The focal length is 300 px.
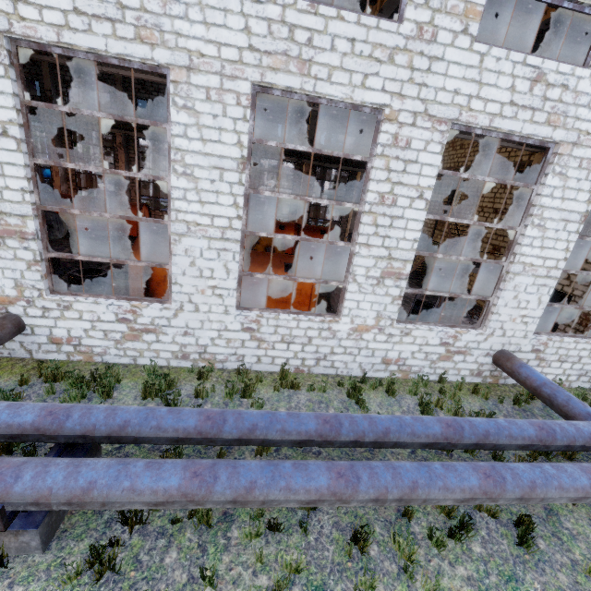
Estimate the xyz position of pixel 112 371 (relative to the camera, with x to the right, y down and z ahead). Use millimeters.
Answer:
(-4412, 1834, 7113)

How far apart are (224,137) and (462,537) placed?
28.6ft

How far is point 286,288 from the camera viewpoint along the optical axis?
10758mm

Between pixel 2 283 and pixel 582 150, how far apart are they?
46.9 feet

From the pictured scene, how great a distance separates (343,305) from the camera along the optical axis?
8180mm

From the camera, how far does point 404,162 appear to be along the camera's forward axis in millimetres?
6910

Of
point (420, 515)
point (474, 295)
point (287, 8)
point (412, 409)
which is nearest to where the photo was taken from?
point (420, 515)

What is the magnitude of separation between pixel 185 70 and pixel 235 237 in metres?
3.40

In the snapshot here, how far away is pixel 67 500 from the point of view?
3662 mm

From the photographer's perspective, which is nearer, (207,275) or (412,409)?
(207,275)

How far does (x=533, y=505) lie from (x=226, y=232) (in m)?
8.43

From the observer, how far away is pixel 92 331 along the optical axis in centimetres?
757

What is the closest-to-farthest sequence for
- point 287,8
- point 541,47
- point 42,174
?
point 287,8, point 541,47, point 42,174

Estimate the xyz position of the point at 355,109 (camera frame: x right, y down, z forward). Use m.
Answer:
(1.32, -4.12, 6.54)

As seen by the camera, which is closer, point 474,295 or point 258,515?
point 258,515

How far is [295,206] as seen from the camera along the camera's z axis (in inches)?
971

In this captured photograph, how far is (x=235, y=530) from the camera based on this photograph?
4.57m

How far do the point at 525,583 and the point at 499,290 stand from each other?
6522 mm

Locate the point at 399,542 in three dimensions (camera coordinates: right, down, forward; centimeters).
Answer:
(161, 384, 459)

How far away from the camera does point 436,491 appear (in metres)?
4.39

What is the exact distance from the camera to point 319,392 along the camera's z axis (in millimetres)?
7961

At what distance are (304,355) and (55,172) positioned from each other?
24.2 metres

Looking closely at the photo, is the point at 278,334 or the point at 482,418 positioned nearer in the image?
the point at 482,418
